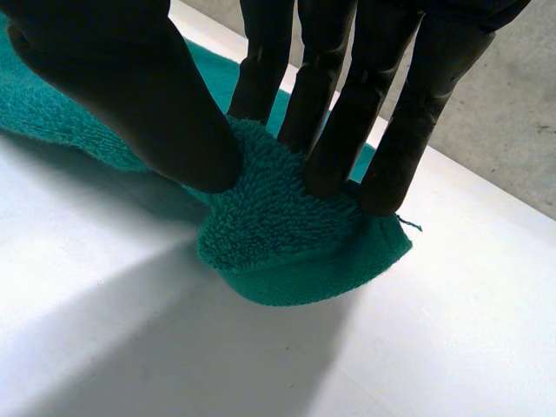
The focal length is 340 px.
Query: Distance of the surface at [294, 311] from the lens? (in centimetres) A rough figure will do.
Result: Depth: 16 centimeters.
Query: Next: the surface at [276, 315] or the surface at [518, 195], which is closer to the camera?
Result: The surface at [276, 315], by the look of it.
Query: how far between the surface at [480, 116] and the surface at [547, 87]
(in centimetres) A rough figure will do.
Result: Best guess: 9 centimeters.
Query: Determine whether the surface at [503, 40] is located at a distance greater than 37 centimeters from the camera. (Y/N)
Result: Y
